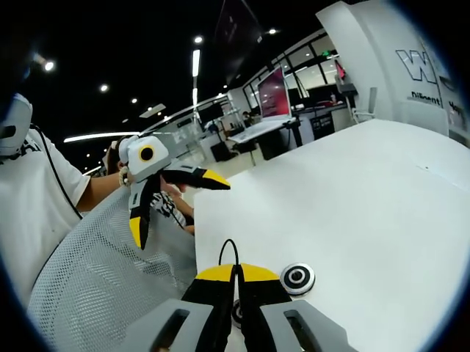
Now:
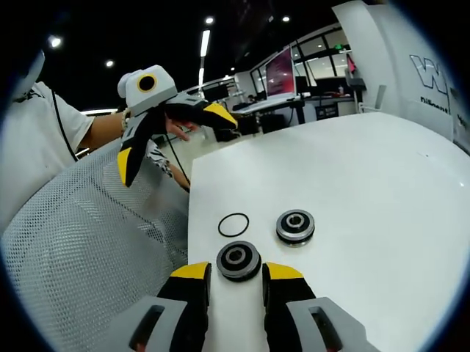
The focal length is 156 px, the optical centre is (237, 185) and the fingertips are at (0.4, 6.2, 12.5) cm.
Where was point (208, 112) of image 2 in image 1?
[205, 178]
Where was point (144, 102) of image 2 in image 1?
[145, 170]
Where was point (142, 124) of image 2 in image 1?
[144, 191]
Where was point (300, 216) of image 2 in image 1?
[301, 271]
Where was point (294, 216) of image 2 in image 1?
[296, 272]
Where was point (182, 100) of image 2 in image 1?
[178, 167]
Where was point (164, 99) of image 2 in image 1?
[162, 166]
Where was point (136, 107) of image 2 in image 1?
[138, 175]
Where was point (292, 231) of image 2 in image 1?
[295, 286]
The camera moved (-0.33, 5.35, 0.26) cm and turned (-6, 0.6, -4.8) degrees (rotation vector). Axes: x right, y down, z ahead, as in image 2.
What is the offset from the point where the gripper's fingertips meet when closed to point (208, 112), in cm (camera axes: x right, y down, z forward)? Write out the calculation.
Match in image 1: (205, 178)
Lens distortion: too large to triangulate
Depth by eye ≈ 16.5 cm
Right of the camera ≈ -3.4 cm
Down from the camera ≈ -8.5 cm
From the fingertips = (right, down, depth) − fingertips = (-3.4, -8.5, 16.5) − (0.4, 6.2, 12.5) = (-3.8, -14.7, 4.0) cm
Would closing now pinch that exact spot? no
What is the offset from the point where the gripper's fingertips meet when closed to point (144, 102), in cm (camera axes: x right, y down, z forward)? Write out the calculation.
Match in image 1: (145, 170)
Lens distortion: too large to triangulate
Depth by eye ≈ 17.1 cm
Right of the camera ≈ -13.4 cm
Down from the camera ≈ -11.9 cm
From the fingertips = (right, down, depth) − fingertips = (-13.4, -11.9, 17.1) − (0.4, 6.2, 12.5) = (-13.8, -18.1, 4.6) cm
Would closing now pinch that exact spot? no
